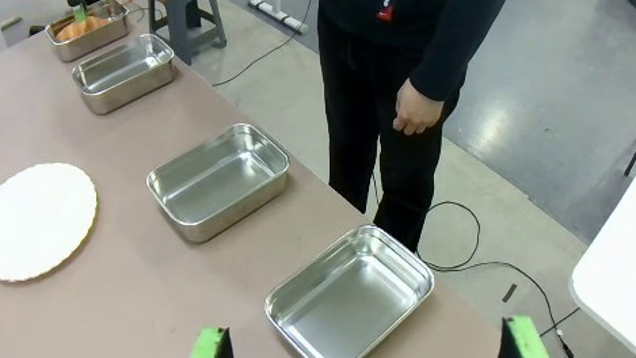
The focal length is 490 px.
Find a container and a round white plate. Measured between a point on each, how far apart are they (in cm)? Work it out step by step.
Container: pixel (354, 294), depth ≈ 61.5 cm
Round white plate: pixel (34, 220), depth ≈ 65.0 cm
Difference in the image plane ≈ 49.4 cm
Depth difference = 65.0 - 61.5 = 3.5 cm
Straight-line distance = √(difference in the image plane² + depth difference²) = √(49.4² + 3.5²) = 49.5 cm
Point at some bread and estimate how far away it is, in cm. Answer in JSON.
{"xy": [73, 30], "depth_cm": 95.5}
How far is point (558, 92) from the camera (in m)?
2.383
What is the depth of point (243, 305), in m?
0.596
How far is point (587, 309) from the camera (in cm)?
63.0
